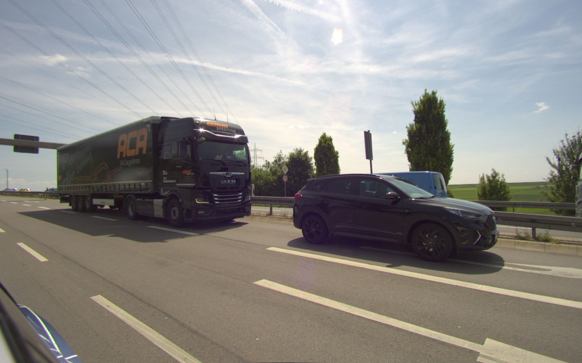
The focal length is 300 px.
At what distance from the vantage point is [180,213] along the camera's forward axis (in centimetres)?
1005

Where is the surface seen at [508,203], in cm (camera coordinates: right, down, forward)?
(1168, 118, 1593)

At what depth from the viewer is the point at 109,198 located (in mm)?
15582

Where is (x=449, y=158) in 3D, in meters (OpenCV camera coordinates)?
(12.65, -1.62, 23.42)

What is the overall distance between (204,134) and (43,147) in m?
36.4

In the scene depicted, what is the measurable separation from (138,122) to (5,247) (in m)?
6.11

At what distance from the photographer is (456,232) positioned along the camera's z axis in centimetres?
540

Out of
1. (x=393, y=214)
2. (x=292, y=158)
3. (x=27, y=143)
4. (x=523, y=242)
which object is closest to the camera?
(x=393, y=214)

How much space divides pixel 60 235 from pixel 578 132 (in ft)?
92.8

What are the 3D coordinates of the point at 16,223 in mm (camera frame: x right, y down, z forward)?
(-11501, 1776, 12894)

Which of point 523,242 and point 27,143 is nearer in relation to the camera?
point 523,242

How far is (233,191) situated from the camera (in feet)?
35.2

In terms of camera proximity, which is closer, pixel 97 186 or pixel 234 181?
pixel 234 181

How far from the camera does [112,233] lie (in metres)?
9.38

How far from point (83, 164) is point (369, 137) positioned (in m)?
15.4

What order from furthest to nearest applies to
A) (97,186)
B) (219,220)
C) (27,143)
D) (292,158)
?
(292,158) > (27,143) > (97,186) > (219,220)

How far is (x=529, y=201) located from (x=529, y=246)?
11.7m

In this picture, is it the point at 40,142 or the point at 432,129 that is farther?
the point at 40,142

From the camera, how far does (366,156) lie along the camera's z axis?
961cm

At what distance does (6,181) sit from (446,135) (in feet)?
221

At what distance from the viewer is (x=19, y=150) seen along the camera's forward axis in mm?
34702

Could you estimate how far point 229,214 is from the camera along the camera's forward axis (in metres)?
10.7

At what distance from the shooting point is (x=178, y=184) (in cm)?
1010
